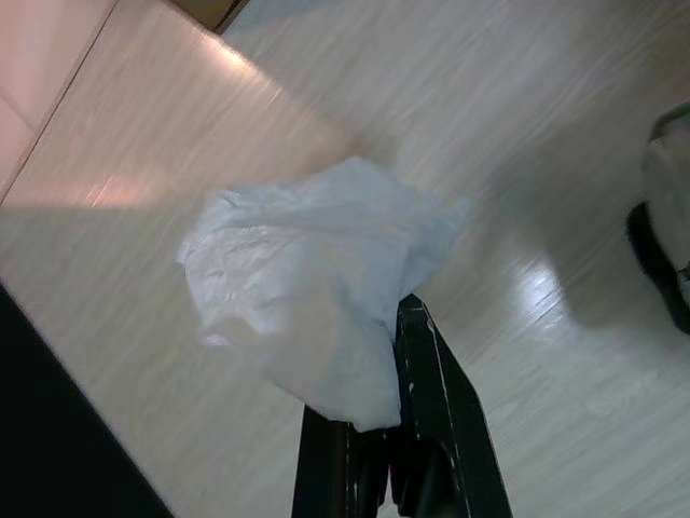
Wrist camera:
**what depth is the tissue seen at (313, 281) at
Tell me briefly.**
Depth: 7.6 cm.

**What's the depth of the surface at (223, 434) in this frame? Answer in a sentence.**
The surface at (223, 434) sits about 78.9 cm away.

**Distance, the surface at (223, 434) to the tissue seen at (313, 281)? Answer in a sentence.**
It's about 81.5 cm.

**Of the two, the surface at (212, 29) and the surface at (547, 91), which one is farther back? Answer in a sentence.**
The more distant is the surface at (212, 29).

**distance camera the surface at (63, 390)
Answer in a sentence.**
I'd estimate 87.2 cm.

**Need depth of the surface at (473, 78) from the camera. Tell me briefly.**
Close to 65.7 cm.

